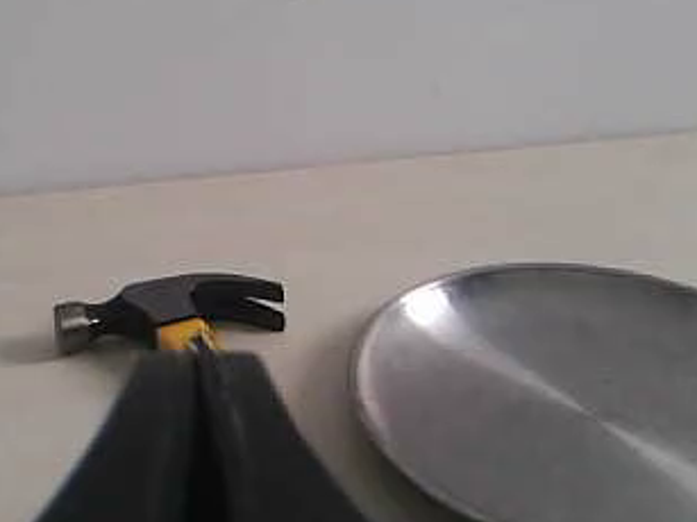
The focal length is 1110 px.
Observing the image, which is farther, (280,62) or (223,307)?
(280,62)

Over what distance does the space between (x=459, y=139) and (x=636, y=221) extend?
125 mm

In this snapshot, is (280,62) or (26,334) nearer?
(26,334)

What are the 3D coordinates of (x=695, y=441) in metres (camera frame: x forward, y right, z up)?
(0.475, 0.133, -0.069)

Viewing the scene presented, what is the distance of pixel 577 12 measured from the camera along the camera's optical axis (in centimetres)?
69.2

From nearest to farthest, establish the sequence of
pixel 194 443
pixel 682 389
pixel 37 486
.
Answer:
pixel 194 443
pixel 37 486
pixel 682 389

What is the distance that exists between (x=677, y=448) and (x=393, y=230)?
0.688ft

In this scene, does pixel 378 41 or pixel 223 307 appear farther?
pixel 378 41

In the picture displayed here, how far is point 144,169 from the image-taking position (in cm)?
67.7

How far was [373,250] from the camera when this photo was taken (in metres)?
0.610

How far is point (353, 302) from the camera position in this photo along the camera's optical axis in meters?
0.564

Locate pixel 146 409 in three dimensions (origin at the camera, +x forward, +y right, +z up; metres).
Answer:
(0.101, -0.018, -0.013)

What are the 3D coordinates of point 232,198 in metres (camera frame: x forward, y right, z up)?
(0.662, -0.068, 0.037)

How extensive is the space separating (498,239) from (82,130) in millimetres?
249

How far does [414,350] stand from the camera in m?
0.512

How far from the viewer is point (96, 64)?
634 mm

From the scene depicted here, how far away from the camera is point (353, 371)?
0.482m

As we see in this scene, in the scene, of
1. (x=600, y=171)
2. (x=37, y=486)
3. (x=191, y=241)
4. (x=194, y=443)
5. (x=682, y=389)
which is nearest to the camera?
(x=194, y=443)

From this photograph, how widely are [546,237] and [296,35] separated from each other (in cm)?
18.2

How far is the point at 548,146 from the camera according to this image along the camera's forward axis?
734 millimetres

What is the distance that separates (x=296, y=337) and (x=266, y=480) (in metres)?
0.444

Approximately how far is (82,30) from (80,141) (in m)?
0.072

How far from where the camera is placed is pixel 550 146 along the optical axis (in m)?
0.734
